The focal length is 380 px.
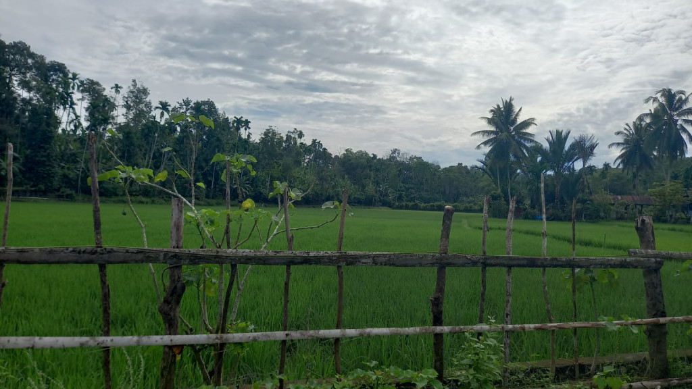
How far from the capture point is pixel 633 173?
35.8 m

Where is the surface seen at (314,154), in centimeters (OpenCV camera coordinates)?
(-468, -599, 5688)

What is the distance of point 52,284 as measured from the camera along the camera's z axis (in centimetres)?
442

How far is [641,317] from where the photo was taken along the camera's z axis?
14.0 ft

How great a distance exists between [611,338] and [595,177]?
165 ft

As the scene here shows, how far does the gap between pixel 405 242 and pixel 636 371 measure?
7.31m

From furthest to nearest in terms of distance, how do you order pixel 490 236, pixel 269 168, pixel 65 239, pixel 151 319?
pixel 269 168, pixel 490 236, pixel 65 239, pixel 151 319

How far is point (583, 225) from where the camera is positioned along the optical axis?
68.6 ft

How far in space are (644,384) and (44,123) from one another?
38.0m

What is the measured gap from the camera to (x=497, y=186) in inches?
1484

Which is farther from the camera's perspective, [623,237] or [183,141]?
[183,141]

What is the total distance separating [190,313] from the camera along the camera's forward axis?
3.62 meters

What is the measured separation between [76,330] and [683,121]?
40538 millimetres

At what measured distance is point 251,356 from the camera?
2.73 meters

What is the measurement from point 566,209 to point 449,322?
97.4 feet

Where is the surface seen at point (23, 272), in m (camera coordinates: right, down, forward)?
(-4.18, 1.01, 4.95)

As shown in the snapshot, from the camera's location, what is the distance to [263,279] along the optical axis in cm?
501

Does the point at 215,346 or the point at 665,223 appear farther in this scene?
the point at 665,223

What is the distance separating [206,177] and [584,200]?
112ft

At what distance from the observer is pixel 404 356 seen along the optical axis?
288cm

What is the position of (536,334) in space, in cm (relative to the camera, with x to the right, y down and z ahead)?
(163, 120, 327)

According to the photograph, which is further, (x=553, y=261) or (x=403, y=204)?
(x=403, y=204)

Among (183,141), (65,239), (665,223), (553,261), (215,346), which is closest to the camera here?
(215,346)
